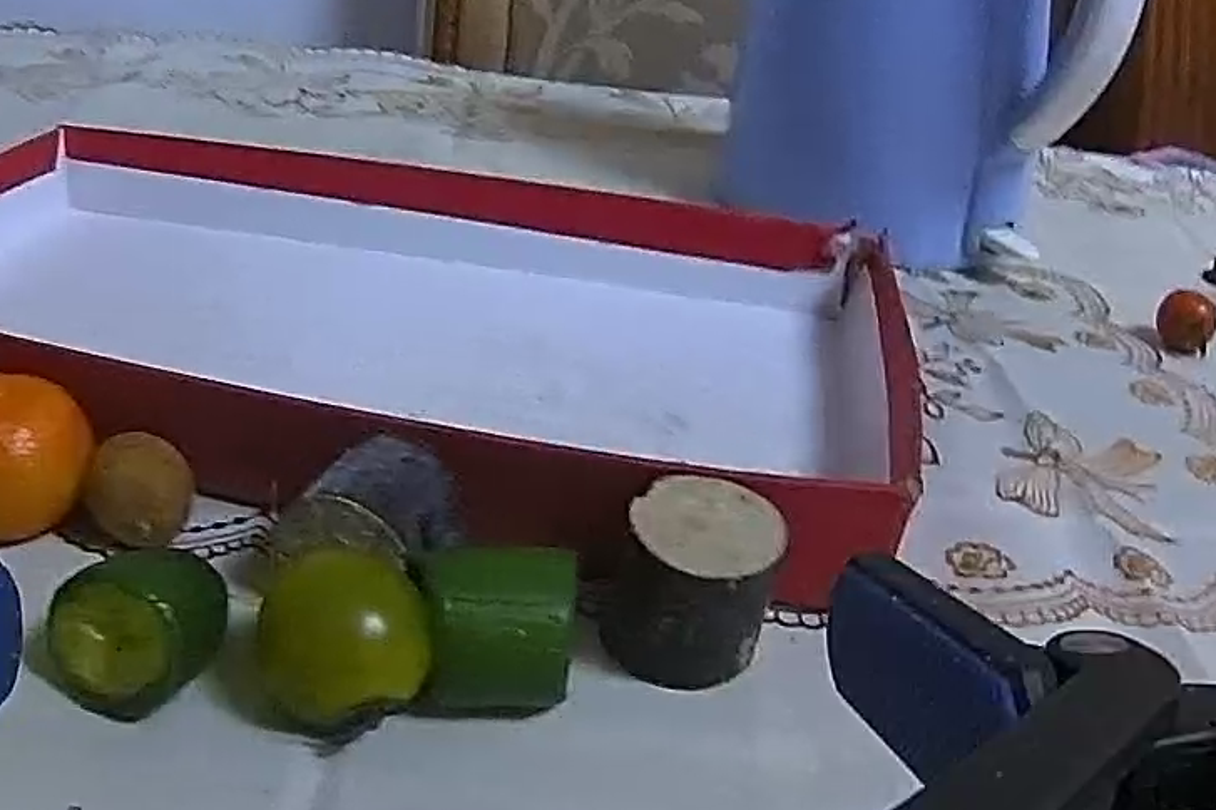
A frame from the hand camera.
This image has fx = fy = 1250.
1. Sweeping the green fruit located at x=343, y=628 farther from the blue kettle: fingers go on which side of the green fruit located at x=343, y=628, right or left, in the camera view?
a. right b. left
a
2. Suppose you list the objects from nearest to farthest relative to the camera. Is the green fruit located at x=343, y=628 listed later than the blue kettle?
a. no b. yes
a
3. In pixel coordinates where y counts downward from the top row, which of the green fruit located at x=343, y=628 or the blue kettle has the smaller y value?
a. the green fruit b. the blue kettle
b
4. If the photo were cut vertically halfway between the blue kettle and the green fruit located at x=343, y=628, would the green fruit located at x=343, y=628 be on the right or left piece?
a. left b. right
a
